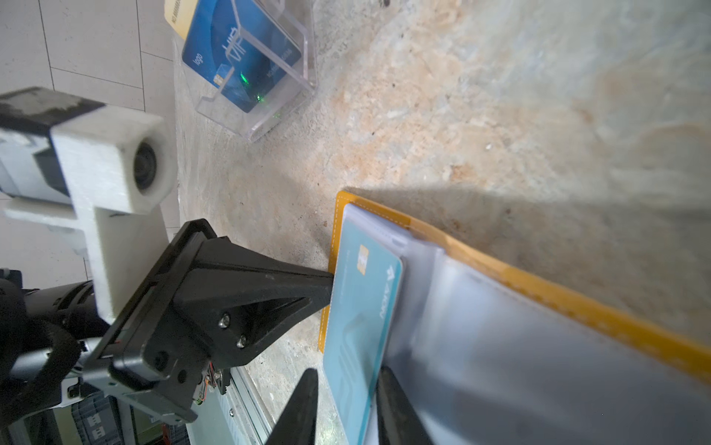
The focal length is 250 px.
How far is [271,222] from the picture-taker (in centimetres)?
22.0

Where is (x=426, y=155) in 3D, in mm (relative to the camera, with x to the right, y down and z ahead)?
(36, -34, 106)

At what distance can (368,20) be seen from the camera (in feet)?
0.401

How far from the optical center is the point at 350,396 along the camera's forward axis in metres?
0.107

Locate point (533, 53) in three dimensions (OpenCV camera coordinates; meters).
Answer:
(0.059, -0.054, 0.077)

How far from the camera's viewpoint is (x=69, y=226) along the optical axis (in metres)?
0.094

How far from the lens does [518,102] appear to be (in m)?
0.080

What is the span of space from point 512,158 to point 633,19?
36 millimetres

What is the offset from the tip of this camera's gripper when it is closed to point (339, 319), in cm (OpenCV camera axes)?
(-0.1, -1.4, 2.6)

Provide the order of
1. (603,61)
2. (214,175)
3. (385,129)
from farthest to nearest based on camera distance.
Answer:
1. (214,175)
2. (385,129)
3. (603,61)

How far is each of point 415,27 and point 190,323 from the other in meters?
0.165

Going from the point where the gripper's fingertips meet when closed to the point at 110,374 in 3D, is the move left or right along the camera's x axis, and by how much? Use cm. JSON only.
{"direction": "left", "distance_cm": 9.3}

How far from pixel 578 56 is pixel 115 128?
5.79 inches

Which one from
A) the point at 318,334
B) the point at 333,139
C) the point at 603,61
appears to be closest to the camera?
the point at 603,61

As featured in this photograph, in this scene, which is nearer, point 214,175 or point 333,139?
point 333,139

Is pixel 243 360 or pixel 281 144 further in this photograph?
pixel 281 144

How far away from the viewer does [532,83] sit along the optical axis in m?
0.078

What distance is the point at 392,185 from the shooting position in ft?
0.396

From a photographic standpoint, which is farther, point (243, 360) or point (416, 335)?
point (243, 360)

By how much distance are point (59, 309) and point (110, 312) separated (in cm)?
5.5

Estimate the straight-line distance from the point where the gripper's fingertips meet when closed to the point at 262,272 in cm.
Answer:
7.0

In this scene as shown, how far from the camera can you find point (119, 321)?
114 mm

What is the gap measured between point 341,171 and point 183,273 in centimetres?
10.0

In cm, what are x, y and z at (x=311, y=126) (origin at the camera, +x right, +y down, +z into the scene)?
(-2.0, -7.0, 16.5)

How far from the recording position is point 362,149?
5.23 inches

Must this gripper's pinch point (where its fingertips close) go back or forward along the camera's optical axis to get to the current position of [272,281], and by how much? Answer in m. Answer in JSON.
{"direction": "forward", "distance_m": 0.041}

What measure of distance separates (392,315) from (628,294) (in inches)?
2.47
